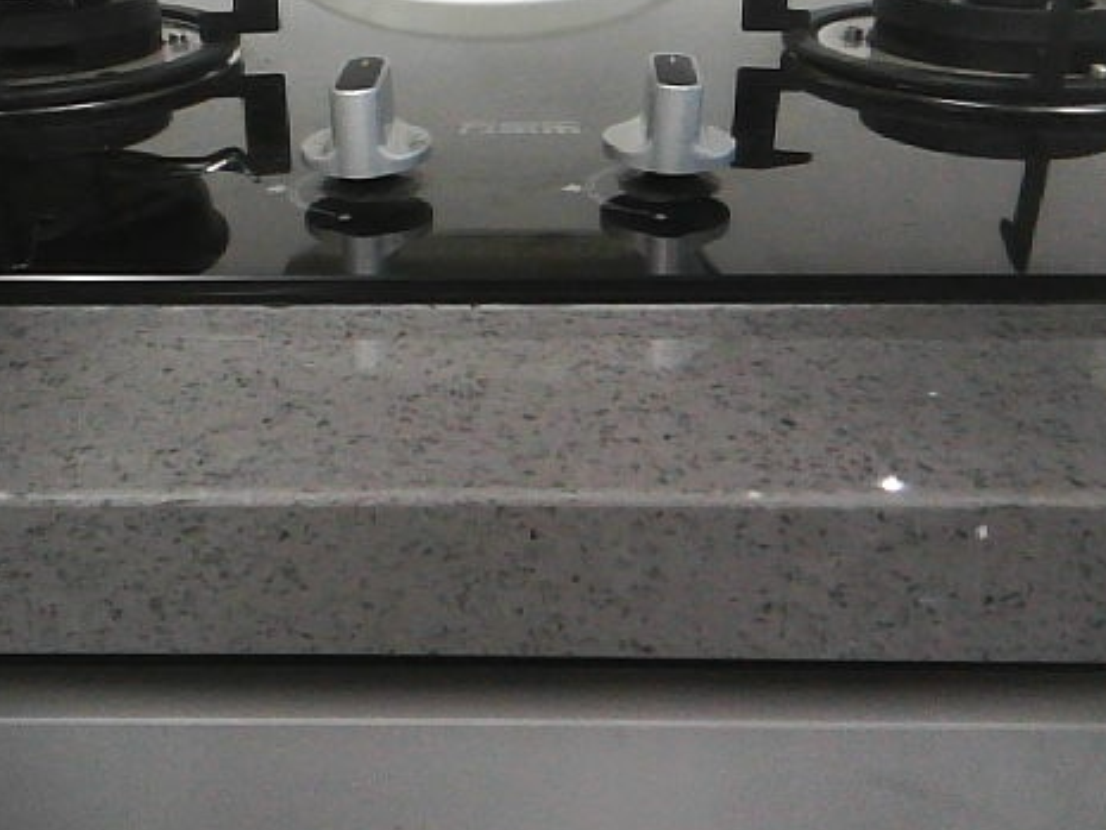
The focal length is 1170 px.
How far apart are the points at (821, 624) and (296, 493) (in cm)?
11.1
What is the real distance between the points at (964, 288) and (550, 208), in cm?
54.6
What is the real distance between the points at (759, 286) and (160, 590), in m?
0.168
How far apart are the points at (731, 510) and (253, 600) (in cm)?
9.9
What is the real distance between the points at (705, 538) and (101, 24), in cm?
36.8
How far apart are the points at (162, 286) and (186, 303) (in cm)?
0.8
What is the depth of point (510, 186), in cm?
84.2
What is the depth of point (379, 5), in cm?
36.4
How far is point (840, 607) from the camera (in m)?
0.239
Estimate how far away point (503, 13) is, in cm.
36.2
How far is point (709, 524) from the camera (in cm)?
23.2
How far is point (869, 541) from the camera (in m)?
0.233
